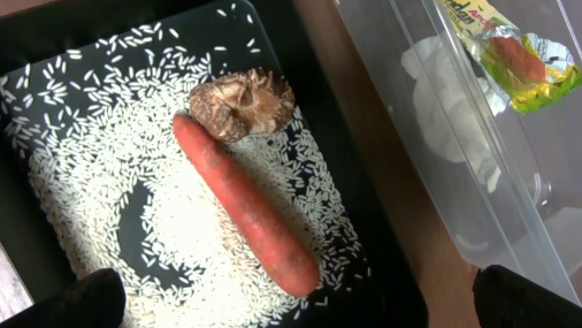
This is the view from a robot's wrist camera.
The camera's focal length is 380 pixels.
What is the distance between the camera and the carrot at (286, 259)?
22 centimeters
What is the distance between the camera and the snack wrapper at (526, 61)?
23 centimeters
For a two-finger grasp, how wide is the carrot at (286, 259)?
2 centimeters
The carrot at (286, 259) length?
14 centimeters
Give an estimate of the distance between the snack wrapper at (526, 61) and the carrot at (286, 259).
19 centimeters
